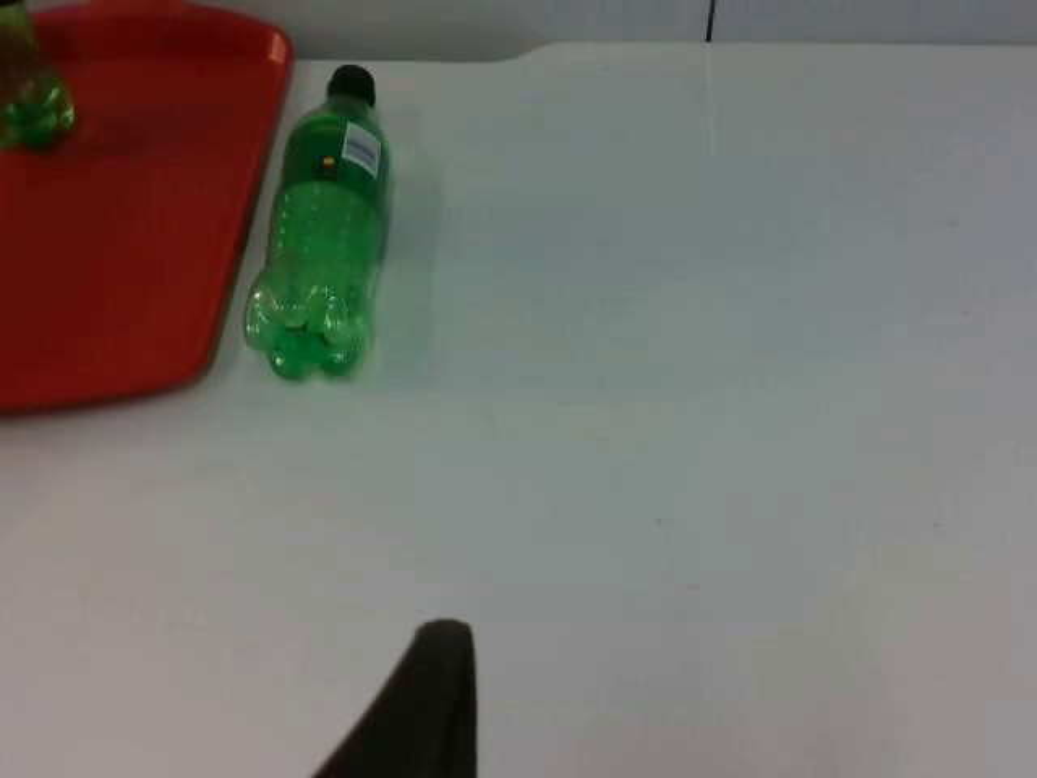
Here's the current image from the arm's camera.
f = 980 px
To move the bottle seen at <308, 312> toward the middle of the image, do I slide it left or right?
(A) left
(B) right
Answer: B
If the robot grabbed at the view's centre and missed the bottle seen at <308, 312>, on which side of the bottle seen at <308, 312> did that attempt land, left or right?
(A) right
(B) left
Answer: A
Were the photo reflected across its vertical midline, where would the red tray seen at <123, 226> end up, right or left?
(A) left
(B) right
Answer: B
